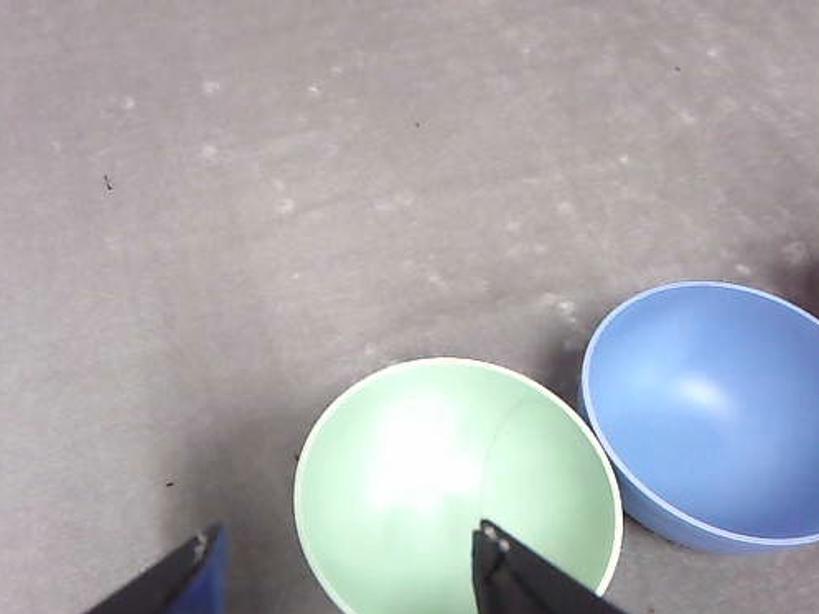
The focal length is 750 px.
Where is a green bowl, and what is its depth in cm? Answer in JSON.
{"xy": [430, 448], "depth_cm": 41.5}
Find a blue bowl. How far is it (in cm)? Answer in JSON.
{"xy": [724, 399], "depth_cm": 43.6}
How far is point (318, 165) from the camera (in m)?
0.556
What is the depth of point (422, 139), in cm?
57.1
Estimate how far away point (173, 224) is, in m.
0.527
